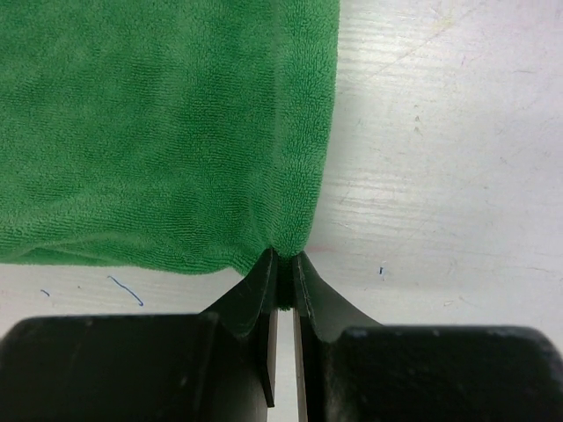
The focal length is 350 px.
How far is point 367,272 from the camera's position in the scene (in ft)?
0.601

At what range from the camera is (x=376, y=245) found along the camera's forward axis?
178 millimetres

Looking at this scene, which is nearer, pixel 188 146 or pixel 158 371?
pixel 158 371

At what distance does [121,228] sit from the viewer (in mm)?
163

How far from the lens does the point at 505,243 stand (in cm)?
17.7

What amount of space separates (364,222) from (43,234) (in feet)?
0.503

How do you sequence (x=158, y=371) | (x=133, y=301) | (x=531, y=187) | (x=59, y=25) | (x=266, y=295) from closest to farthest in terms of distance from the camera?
(x=158, y=371) < (x=266, y=295) < (x=59, y=25) < (x=531, y=187) < (x=133, y=301)

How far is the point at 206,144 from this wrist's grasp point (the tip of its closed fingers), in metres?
0.063

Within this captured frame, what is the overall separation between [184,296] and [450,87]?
0.550 feet

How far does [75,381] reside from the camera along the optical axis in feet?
0.100

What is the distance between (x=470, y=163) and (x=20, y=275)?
238 mm

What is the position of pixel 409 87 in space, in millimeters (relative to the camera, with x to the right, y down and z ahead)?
(54, -57, 152)

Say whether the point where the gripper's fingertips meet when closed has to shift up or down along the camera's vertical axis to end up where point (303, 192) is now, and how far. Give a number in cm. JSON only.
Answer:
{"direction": "up", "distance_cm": 2.7}

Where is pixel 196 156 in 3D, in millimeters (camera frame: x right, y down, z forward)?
(-42, -28, 159)

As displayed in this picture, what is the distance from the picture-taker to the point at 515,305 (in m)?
0.190

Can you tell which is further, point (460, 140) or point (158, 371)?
point (460, 140)

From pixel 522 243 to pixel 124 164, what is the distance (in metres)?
0.202

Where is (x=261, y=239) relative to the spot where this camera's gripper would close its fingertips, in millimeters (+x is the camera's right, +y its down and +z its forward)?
(-11, -8, 7)

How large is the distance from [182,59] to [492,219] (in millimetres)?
164

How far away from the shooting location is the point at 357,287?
0.186 metres

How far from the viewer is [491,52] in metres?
0.148

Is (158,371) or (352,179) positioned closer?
(158,371)

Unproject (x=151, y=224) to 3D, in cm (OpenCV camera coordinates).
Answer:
(-6.5, 0.4, 16.4)

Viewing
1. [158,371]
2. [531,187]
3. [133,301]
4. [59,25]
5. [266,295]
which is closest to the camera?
[158,371]

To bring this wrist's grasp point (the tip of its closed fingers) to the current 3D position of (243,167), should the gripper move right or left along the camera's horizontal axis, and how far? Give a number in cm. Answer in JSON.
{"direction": "left", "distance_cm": 1.9}

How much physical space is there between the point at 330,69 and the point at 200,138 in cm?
6.4

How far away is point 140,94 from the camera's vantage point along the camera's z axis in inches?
5.91
